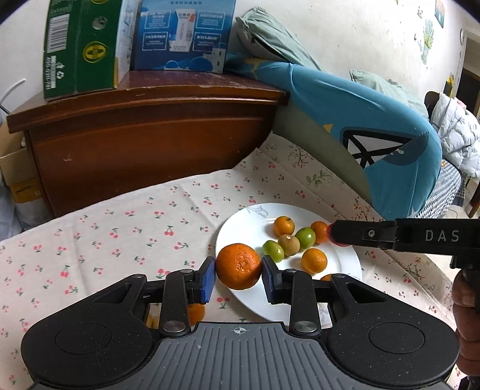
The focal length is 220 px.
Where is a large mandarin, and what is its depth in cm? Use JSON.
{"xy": [238, 265], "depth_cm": 13.8}
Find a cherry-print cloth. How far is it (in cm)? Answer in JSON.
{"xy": [119, 234], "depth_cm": 26.8}
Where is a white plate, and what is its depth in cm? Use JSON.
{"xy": [237, 223], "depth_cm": 31.5}
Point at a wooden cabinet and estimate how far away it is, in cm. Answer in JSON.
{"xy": [143, 141], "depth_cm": 32.8}
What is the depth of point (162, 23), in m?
0.383
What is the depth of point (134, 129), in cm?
30.7
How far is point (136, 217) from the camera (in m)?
0.296
